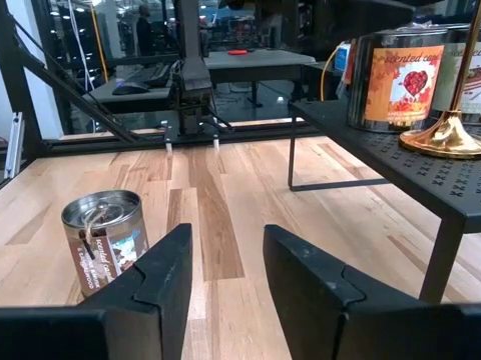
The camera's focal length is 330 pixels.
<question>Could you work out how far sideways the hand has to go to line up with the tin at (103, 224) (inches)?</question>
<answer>Best guess: 3.7 inches to the left.</answer>
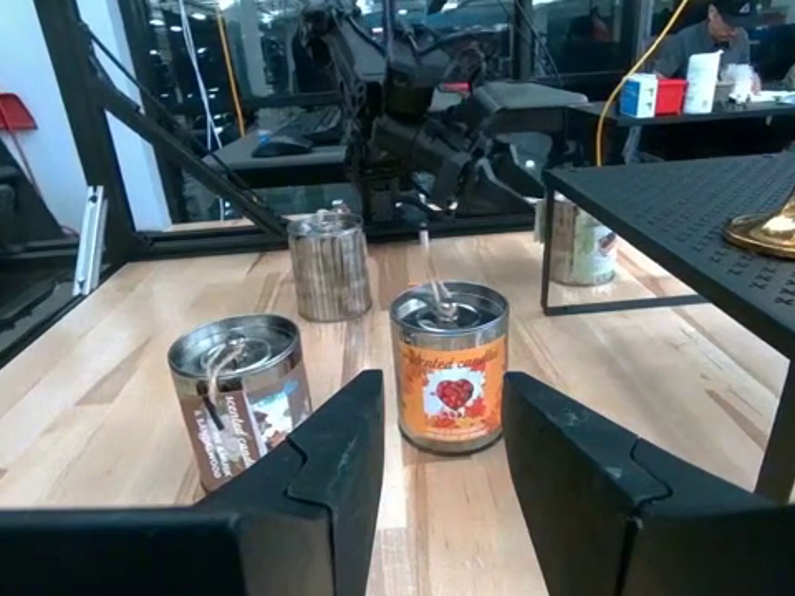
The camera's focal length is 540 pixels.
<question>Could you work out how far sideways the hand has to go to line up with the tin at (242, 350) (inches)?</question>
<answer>Best guess: 4.0 inches to the left.</answer>
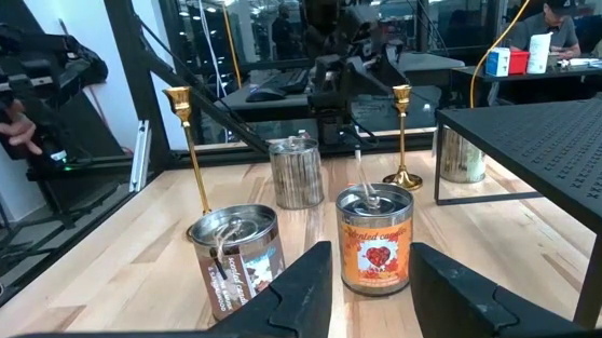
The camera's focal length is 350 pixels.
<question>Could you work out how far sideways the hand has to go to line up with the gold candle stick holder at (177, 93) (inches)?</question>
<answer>Best guess: 8.0 inches to the left.</answer>
